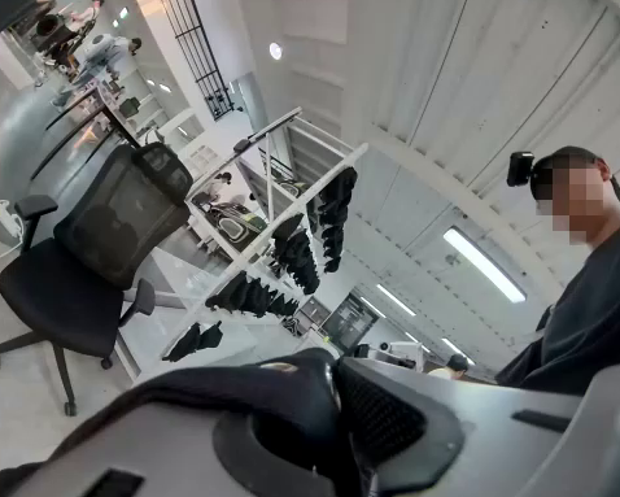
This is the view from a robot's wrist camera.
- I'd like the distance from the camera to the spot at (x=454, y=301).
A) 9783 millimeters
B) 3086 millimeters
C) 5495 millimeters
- B
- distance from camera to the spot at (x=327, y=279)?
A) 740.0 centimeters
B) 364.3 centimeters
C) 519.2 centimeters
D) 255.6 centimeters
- C
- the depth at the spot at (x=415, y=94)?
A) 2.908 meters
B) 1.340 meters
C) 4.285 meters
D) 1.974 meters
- B
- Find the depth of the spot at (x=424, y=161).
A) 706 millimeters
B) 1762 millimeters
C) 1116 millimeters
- B
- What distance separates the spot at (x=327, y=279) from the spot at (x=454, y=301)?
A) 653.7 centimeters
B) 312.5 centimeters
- B
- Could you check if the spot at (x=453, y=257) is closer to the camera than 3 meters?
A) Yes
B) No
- A
